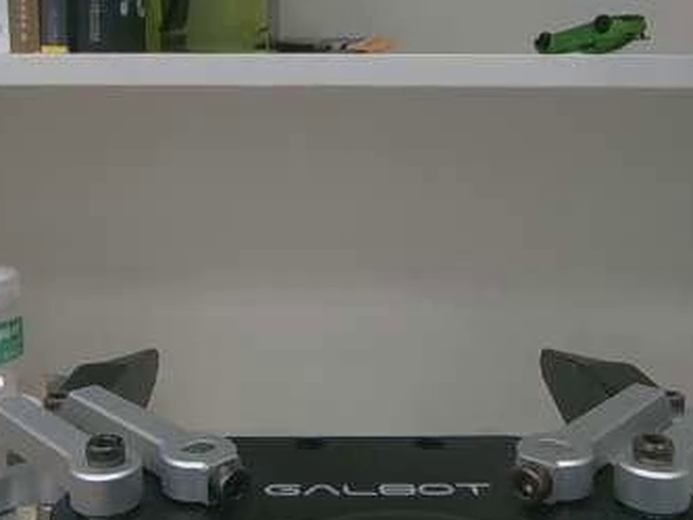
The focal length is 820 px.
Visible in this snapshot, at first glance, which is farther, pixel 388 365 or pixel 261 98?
pixel 388 365

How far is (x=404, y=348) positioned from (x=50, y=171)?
0.356m

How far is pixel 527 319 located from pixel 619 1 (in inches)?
11.27

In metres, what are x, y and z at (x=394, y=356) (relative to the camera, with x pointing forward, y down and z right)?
(0.758, 0.086, 0.043)

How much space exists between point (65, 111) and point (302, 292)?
266 millimetres

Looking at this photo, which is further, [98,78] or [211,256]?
[211,256]

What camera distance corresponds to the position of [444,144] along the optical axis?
71.1 cm

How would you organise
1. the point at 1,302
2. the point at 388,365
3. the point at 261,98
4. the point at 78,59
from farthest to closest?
1. the point at 388,365
2. the point at 261,98
3. the point at 1,302
4. the point at 78,59

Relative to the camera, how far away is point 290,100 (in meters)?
0.702

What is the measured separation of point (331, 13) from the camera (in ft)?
2.244

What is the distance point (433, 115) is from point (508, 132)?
0.217 feet

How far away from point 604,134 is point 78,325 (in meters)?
0.501

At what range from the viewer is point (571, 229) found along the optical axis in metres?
0.728

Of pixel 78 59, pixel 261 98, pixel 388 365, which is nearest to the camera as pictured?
pixel 78 59

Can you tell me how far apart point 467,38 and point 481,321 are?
251 mm

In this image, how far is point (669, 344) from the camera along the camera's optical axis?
752 mm

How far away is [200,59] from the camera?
0.452 metres

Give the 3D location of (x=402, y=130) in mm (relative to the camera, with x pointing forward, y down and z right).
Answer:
(708, -114, 49)

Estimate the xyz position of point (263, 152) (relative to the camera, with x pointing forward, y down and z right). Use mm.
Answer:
(714, -95, -73)

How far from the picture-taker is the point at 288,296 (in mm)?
745

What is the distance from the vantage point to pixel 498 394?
765mm

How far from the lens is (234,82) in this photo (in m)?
0.459

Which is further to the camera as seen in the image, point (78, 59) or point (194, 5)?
point (194, 5)
